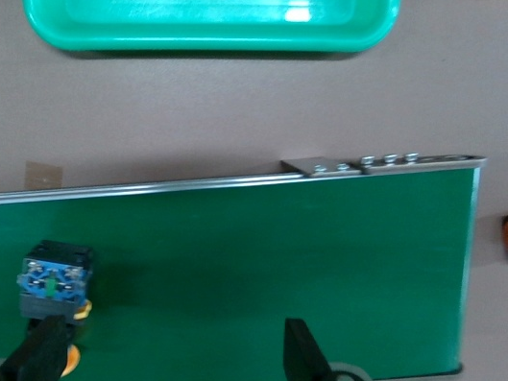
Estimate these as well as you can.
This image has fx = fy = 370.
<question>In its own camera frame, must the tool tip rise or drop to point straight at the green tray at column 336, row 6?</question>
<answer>up</answer>
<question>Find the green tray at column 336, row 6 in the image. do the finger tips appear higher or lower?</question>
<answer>lower</answer>
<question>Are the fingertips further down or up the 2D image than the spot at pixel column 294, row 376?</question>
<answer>up</answer>
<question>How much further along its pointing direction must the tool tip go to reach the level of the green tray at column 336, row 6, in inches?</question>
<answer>5.0 inches</answer>
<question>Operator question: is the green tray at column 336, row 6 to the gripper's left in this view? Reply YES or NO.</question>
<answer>NO</answer>
